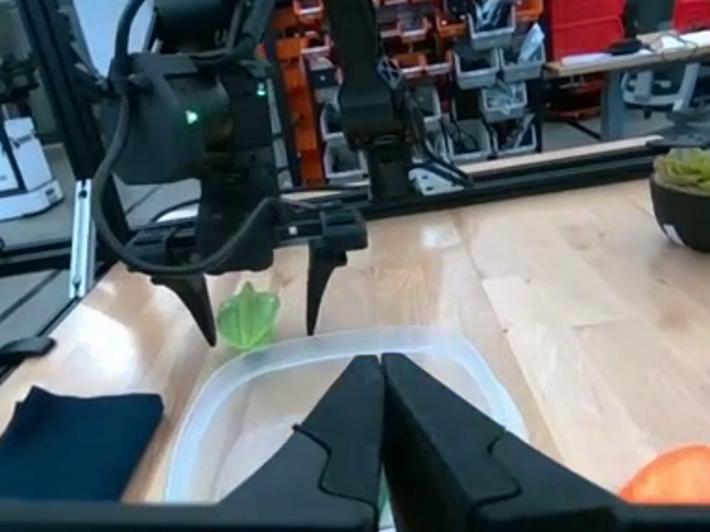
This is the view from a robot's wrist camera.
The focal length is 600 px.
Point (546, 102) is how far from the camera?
approx. 88.5 inches
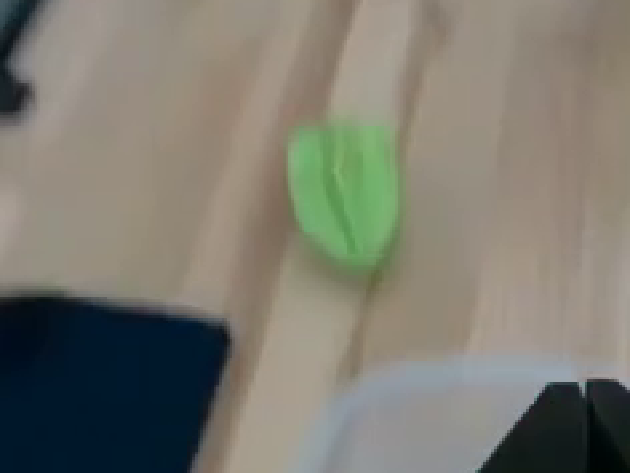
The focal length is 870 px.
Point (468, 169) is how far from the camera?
approx. 17.2 inches
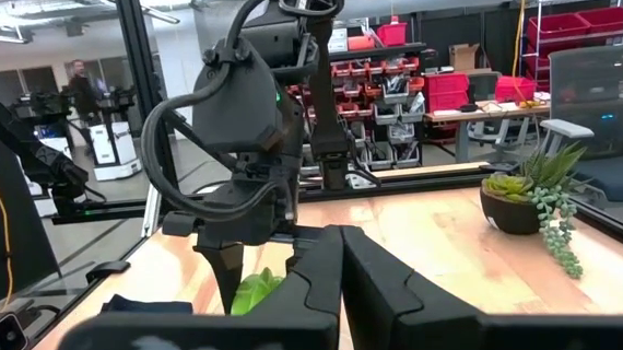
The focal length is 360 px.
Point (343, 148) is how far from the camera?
approx. 27.9 inches
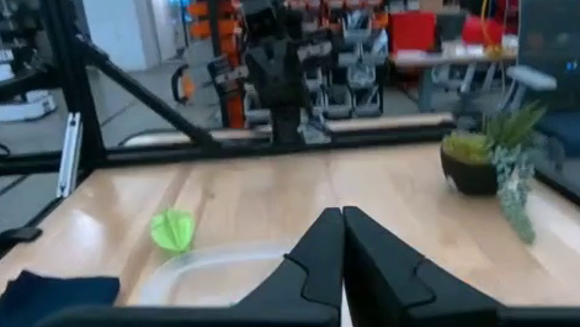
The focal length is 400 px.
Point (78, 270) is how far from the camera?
approx. 17.9 inches
